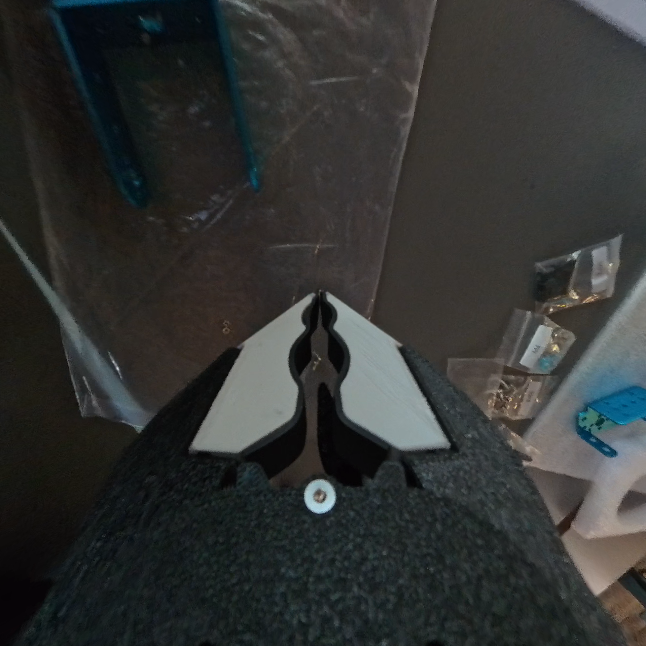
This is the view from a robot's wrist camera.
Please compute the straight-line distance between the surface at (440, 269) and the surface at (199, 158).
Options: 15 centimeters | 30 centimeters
15 centimeters
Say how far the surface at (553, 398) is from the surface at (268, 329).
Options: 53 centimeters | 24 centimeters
24 centimeters
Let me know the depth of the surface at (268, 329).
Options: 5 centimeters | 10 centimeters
10 centimeters
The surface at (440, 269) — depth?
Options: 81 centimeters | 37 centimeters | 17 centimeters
17 centimeters
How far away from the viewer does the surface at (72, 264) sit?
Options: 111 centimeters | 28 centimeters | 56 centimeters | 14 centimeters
14 centimeters
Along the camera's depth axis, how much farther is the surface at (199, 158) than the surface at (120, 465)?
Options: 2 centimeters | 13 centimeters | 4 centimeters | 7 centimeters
7 centimeters
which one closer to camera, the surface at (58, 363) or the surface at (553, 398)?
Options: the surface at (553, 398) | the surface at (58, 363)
the surface at (58, 363)
